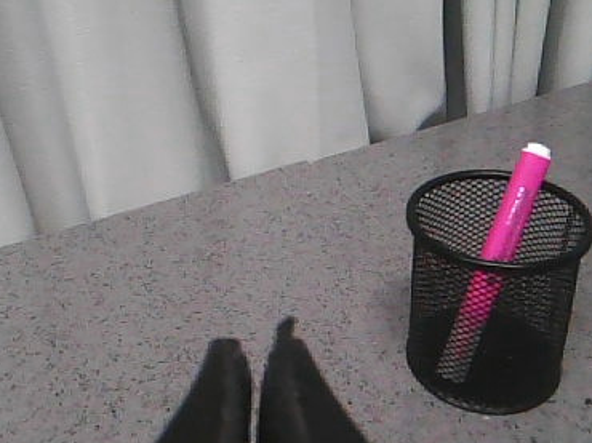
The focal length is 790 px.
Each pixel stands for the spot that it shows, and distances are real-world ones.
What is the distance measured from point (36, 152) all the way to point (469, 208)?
30.9 centimetres

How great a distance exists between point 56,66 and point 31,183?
9.4 cm

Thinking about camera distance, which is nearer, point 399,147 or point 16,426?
point 16,426

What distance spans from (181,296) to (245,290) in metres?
0.041

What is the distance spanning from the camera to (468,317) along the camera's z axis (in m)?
0.389

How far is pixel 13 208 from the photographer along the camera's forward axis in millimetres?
545

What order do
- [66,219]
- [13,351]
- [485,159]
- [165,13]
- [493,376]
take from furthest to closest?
[485,159], [66,219], [165,13], [13,351], [493,376]

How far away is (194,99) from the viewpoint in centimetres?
59.6

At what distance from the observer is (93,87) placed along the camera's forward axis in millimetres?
525

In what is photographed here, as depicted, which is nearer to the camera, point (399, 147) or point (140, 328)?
point (140, 328)

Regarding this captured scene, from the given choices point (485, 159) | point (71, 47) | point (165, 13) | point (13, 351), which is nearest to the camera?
point (13, 351)

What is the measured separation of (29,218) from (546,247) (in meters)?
0.353

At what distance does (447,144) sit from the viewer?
2.176ft

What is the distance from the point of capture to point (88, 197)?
1.901ft

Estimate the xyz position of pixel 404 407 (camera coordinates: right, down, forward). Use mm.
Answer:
(56, 96, 423)

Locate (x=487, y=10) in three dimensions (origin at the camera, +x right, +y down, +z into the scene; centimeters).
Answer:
(16.3, -18.1, 67.5)

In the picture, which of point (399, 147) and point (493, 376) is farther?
point (399, 147)

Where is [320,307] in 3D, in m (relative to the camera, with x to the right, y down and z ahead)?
(0.015, 0.053, 0.493)

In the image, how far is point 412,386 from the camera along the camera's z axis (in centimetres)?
43.5

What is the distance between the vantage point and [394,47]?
67.8 centimetres

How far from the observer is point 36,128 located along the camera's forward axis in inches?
21.54

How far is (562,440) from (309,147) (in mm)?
314

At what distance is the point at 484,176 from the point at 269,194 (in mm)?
215
